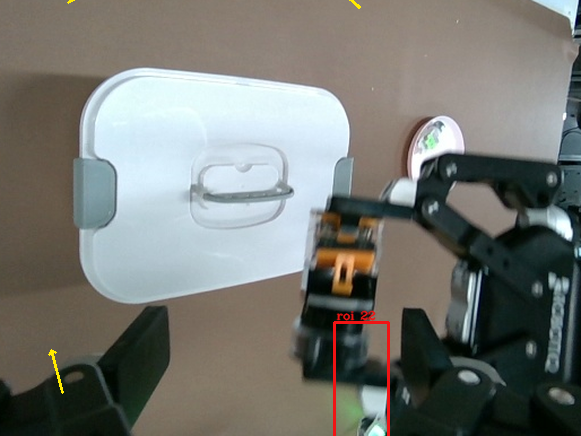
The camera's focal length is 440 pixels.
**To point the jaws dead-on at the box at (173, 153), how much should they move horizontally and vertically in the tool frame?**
130 mm to the left, 54 mm up

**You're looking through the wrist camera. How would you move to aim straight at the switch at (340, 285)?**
23 mm to the right, 10 mm up

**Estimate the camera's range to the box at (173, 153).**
441 mm

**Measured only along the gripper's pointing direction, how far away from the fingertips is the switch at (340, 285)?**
27 mm

